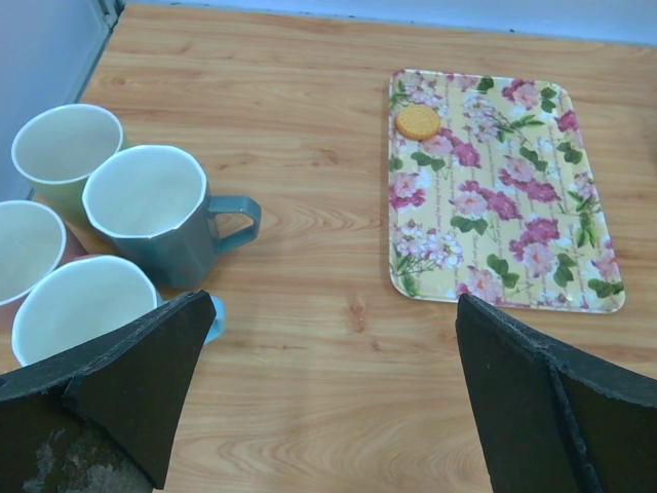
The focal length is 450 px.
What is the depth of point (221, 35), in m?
0.564
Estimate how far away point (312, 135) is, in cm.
48.9
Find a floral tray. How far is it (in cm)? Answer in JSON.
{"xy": [501, 238], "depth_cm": 43.0}
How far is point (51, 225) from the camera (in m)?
0.314
